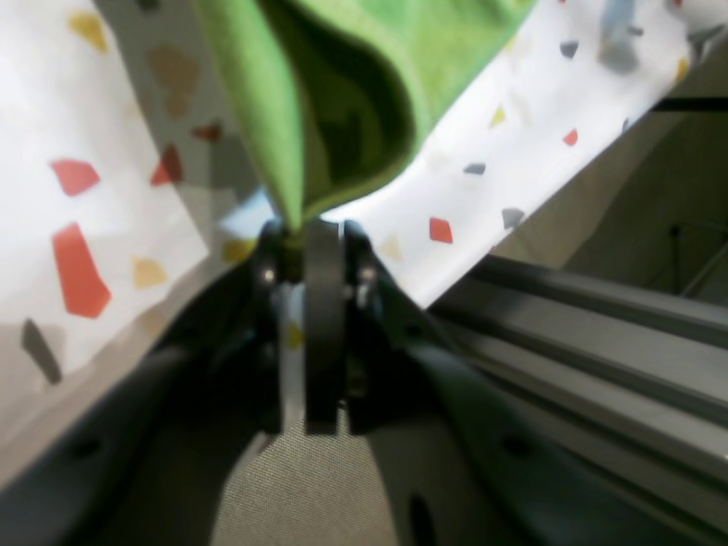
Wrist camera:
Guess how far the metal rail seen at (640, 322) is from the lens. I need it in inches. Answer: 7.9
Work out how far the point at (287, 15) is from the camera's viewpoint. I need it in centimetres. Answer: 10.0
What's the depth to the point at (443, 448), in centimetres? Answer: 7.0
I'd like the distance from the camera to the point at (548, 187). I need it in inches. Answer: 7.1
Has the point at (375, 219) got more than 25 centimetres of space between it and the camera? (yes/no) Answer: no
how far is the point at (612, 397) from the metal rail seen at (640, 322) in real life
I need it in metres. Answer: 0.035
